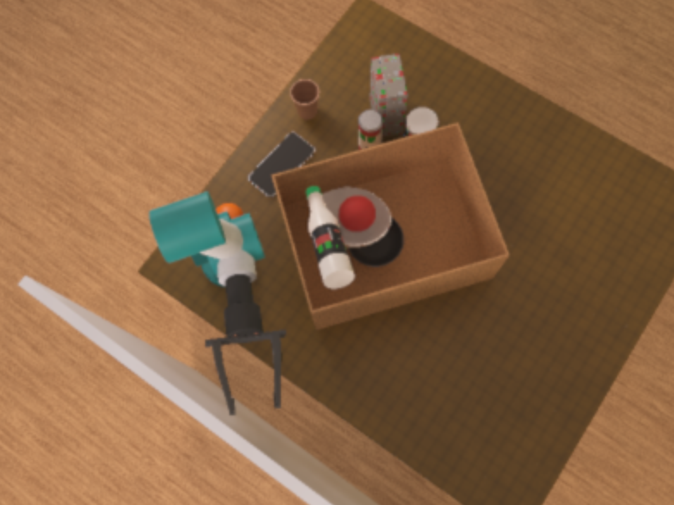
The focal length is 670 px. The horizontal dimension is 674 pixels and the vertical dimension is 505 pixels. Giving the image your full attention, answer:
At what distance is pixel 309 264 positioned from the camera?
1.48 meters

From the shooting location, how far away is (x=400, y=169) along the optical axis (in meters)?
1.52

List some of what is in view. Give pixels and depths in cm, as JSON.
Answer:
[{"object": "phone", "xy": [280, 161], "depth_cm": 155.1}, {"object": "box", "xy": [388, 92], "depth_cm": 140.7}, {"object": "bottle", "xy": [328, 242], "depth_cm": 129.2}]

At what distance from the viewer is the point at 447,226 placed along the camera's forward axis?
4.910ft

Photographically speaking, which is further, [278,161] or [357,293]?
[278,161]

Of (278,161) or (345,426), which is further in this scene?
(345,426)

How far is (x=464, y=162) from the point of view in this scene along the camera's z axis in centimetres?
140.7

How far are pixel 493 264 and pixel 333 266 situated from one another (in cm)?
32.8

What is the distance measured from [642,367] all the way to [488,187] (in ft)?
3.91

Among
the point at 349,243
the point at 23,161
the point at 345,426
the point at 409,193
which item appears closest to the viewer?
the point at 349,243

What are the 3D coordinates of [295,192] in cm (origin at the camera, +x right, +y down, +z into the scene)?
(-9.0, -13.3, 146.9)

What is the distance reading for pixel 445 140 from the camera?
1.44 meters

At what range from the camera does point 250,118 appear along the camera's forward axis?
2.65m

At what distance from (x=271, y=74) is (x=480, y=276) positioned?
5.284 feet

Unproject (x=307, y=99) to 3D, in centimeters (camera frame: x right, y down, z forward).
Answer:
(-6.9, -36.4, 158.8)

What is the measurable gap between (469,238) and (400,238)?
0.512 ft

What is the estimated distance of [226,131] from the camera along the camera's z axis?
103.73 inches

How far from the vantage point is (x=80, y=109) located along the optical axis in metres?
2.69
